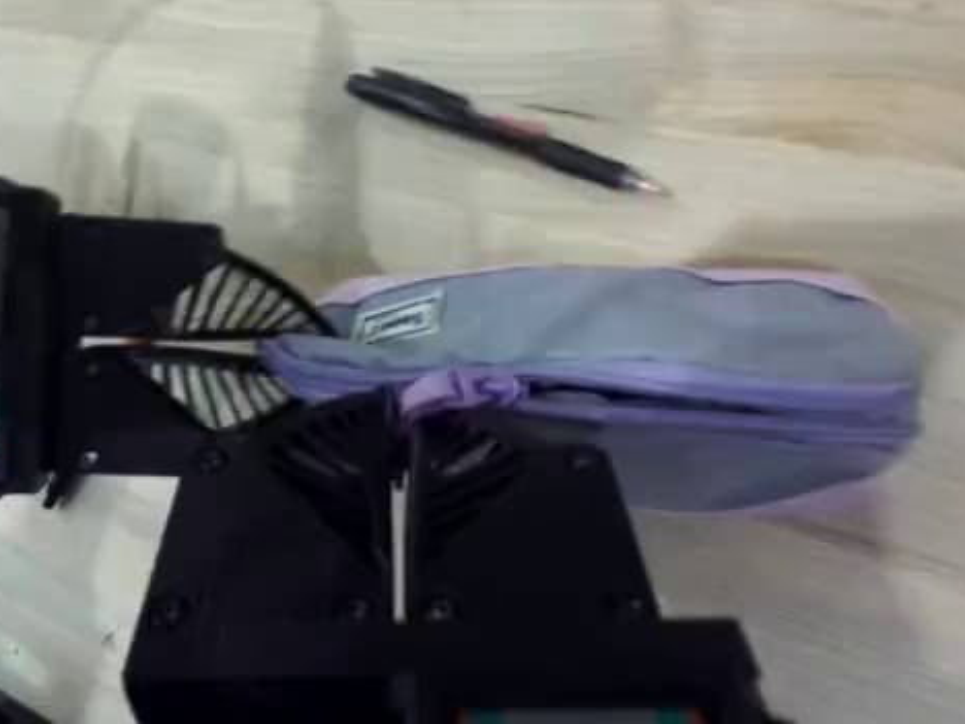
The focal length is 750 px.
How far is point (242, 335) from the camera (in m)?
0.274
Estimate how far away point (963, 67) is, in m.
0.253
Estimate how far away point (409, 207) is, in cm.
33.3
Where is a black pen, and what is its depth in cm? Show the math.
Pixel: (392, 91)
Opposite edges: (351, 76), (666, 187)
Apparent span = sqrt((666 - 351)**2 + (187 - 76)**2) = 334 px
True span ~ 14.1 cm
Depth = focal length * true span / apparent span = 750 * 14.1 / 334 = 31.7 cm
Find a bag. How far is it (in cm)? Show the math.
Pixel: (733, 374)
Opposite edges: (282, 382), (915, 394)
Apparent span = sqrt((915 - 282)**2 + (394 - 382)**2) = 633 px
True span ~ 19.2 cm
Depth = focal length * true span / apparent span = 750 * 19.2 / 633 = 22.7 cm
